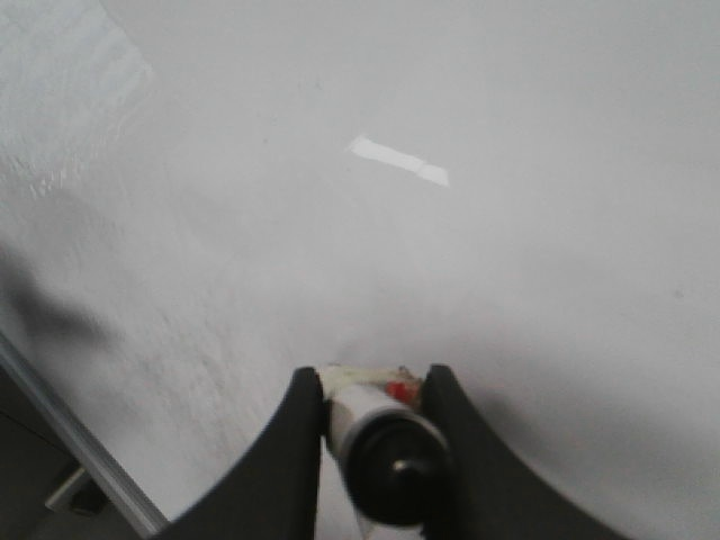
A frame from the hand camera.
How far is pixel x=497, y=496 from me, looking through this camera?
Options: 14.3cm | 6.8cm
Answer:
6.8cm
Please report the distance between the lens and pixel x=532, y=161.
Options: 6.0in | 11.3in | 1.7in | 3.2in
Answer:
6.0in
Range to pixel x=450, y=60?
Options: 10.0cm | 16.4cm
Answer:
16.4cm
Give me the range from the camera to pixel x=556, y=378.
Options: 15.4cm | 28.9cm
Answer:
15.4cm
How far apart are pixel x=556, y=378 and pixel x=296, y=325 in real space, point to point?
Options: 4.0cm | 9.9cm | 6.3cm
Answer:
9.9cm
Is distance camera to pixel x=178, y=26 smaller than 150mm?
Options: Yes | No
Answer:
No
